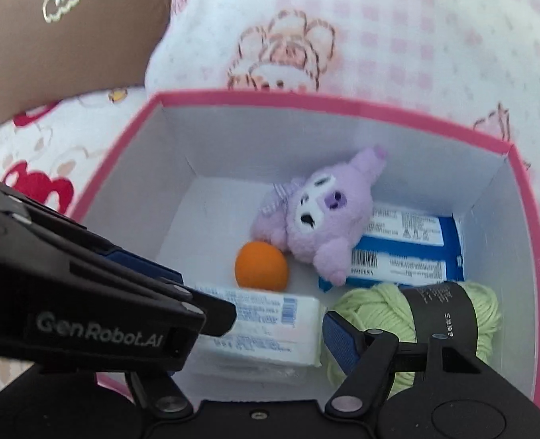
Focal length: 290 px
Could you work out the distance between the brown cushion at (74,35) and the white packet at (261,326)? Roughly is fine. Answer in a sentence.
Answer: That's roughly 478 millimetres.
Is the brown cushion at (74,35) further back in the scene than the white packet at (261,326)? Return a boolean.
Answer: true
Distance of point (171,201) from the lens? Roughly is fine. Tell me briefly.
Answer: Close to 237 millimetres.
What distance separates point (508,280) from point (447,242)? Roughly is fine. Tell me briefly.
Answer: Roughly 66 millimetres in a straight line.
